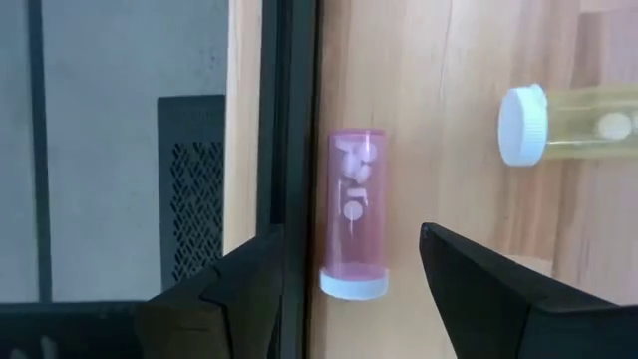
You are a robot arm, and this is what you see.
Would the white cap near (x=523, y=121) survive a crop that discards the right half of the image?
no

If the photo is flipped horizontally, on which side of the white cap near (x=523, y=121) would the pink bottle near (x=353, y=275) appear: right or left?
right

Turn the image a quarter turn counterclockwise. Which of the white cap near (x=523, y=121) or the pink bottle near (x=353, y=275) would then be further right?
the pink bottle

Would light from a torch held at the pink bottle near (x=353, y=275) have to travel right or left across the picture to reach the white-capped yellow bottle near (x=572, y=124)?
right

